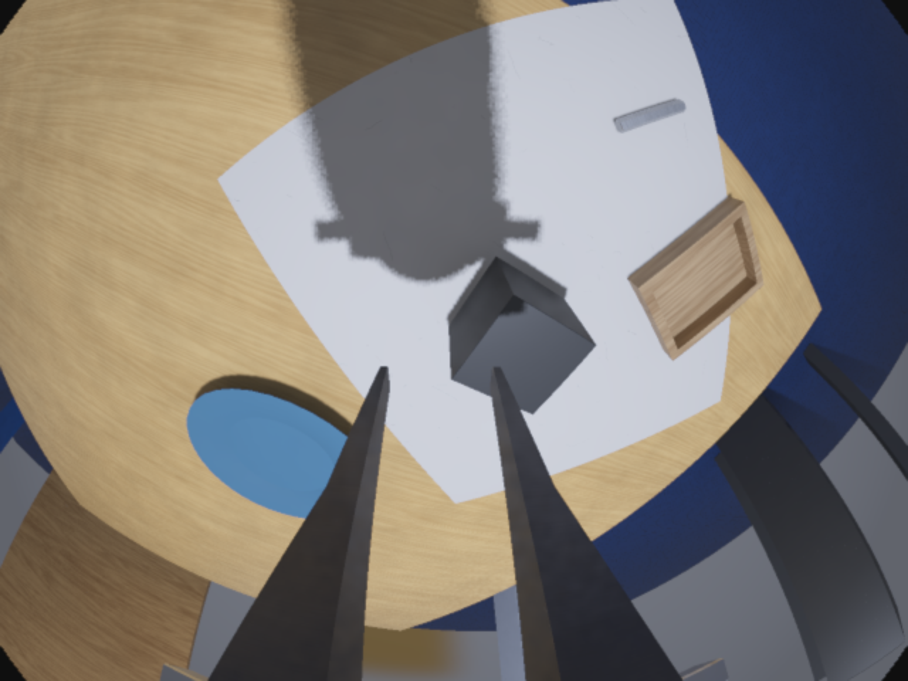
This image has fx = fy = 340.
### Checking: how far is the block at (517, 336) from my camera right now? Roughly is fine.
About 6 inches

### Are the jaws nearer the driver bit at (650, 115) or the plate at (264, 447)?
The driver bit

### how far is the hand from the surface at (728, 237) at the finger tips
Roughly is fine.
About 8 inches

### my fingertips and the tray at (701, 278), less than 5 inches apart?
No

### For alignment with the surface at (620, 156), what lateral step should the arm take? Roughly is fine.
4 inches to the right

